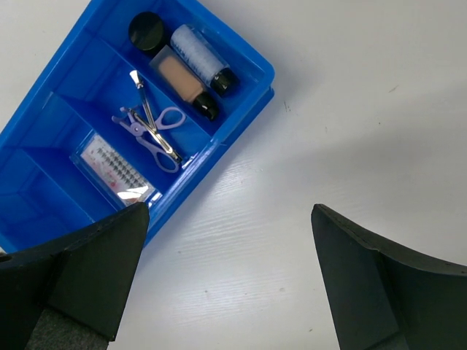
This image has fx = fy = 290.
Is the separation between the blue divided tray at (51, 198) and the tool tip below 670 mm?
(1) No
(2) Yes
2

